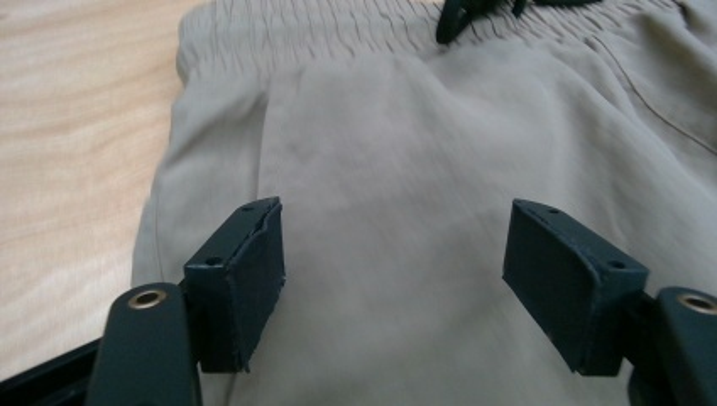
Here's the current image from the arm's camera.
Estimate the distance that separates pixel column 22, row 171 and pixel column 193, row 158. [cm] Leave out the unit. 6.5
Let me check the distance from pixel column 36, row 266 to pixel column 159, row 208. [cm] Leave out the unit. 4.7
In this photo, does pixel column 36, row 266 lie less than 5 centimeters from the point the shot was taken from? True or false? false
Okay, pixel column 159, row 208 versus pixel column 22, row 171: which one's closer to the camera? pixel column 159, row 208
For this image, determine the depth of pixel column 398, row 131. [cm] Leave out the unit. 15.6
Estimate the distance that separates pixel column 584, row 198 and pixel column 359, row 175. [cm] Leave out the unit. 9.0
Estimate depth: pixel column 193, row 158. [cm] Leave out the unit. 13.6
Estimate depth: pixel column 359, row 175. [cm] Leave out the unit. 13.9
